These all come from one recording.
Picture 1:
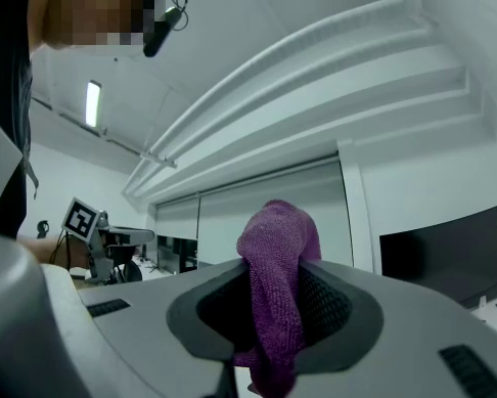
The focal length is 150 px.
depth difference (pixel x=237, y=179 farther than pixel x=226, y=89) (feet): 3
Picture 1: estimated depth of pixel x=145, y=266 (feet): 6
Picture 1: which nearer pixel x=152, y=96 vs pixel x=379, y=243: pixel x=379, y=243
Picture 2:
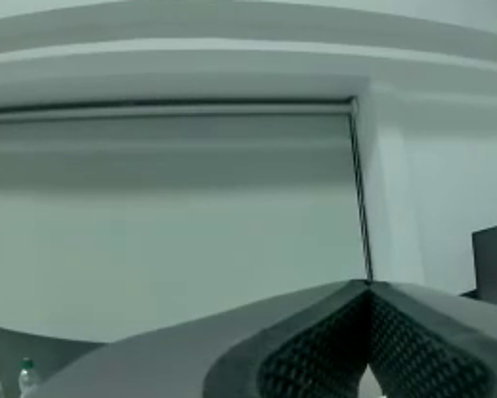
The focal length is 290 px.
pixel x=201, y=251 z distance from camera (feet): 4
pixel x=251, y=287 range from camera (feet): 3
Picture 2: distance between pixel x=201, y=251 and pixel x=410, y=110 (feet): 3
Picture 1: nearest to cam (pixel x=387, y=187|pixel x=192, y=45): pixel x=387, y=187
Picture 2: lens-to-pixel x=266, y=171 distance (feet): 4
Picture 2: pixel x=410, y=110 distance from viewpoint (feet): 3
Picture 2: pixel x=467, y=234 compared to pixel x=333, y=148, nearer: pixel x=467, y=234
